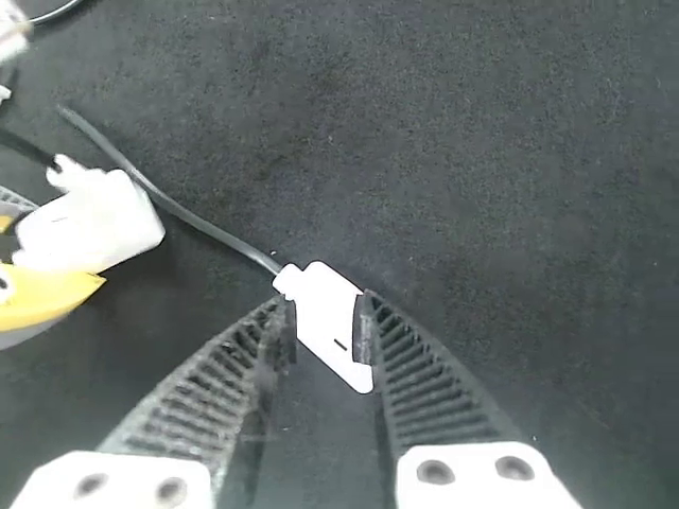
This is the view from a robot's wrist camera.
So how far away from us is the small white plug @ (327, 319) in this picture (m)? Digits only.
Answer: 0.188
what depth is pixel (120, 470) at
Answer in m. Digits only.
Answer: 0.075
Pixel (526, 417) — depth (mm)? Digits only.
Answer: 195
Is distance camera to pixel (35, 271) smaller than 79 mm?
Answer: No
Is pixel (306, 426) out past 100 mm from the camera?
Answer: Yes
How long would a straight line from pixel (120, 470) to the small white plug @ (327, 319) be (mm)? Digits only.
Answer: 117
